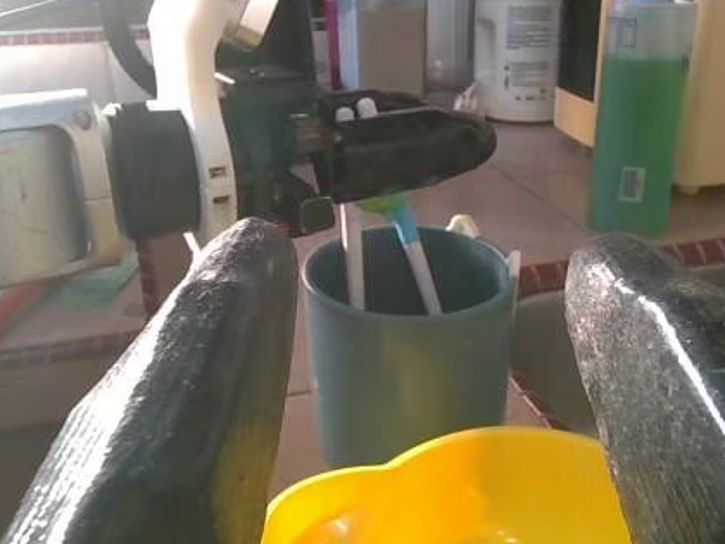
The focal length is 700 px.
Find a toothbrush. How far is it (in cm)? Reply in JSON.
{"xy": [351, 246], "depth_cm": 28.6}
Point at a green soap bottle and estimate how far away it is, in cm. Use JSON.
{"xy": [651, 26], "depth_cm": 47.0}
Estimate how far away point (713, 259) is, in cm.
51.1
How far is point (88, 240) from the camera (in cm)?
21.8
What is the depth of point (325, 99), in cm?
25.3
